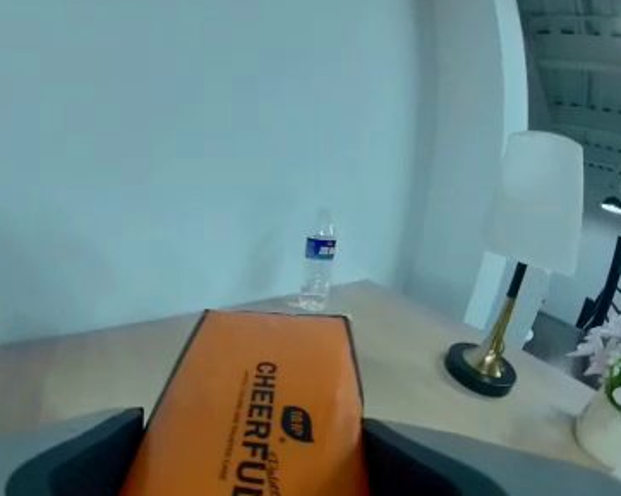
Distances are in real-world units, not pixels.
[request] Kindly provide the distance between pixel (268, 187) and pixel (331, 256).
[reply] 7.6 inches
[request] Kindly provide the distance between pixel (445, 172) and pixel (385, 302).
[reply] 20.8 inches
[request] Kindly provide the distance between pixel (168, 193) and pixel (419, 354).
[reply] 21.1 inches
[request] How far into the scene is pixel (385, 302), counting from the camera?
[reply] 26.3 inches
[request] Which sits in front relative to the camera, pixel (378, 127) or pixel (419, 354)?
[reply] pixel (419, 354)
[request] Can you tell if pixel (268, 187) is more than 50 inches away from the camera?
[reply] no
